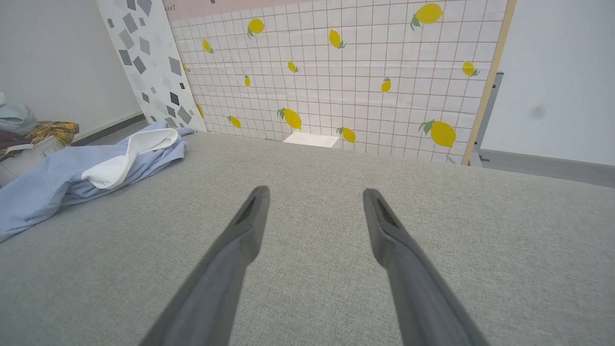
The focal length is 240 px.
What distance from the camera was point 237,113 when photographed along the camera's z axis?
1.170 metres

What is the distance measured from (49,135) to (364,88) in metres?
1.522

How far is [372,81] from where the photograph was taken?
0.819 metres

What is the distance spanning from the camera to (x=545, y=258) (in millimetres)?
217

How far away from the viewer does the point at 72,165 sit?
0.345m

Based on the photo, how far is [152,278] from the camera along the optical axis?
240 mm

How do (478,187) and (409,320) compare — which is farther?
(478,187)

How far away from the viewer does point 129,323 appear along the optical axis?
0.676 ft

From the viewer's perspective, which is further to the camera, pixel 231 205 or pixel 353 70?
pixel 353 70

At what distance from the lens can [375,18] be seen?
71.9 centimetres

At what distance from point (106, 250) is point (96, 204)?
0.412ft

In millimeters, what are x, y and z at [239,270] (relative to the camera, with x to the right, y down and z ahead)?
(-21, 31, 74)

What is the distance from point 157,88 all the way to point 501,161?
1.737 m

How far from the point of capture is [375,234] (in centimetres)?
8.6

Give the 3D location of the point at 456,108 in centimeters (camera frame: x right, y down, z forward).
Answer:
(48.2, -20.1, 75.3)

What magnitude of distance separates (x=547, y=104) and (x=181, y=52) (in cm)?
150.4

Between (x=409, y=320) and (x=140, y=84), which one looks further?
(x=140, y=84)

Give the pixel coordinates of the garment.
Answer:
[57, 178]
